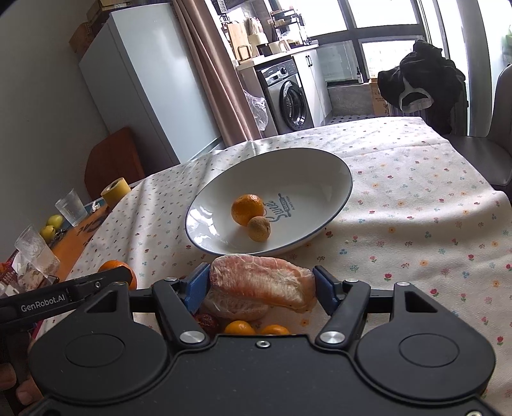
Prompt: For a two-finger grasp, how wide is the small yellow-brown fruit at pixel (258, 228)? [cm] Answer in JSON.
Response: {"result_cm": 2.6}

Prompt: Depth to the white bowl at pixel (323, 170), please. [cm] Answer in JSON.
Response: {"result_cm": 29.7}

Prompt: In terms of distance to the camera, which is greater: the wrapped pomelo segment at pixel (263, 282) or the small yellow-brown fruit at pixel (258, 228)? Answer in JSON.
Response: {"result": "small yellow-brown fruit"}

